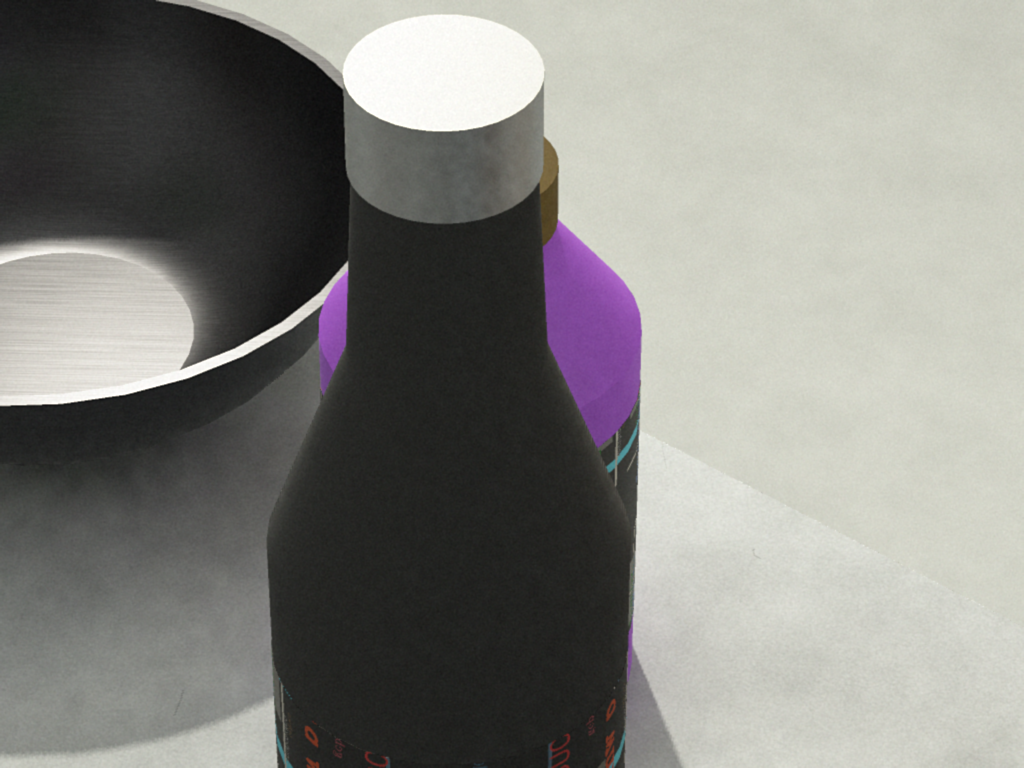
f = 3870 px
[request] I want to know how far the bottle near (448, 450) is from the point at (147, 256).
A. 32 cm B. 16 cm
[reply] A
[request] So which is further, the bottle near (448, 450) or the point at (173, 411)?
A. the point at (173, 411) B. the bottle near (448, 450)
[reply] A
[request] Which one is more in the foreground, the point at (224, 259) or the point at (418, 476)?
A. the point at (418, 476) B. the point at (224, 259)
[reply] A
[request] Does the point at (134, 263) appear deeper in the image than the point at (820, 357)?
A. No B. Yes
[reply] A
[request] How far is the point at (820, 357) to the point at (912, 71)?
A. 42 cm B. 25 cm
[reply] B
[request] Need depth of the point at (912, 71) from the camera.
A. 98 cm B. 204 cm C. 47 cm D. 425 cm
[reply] B
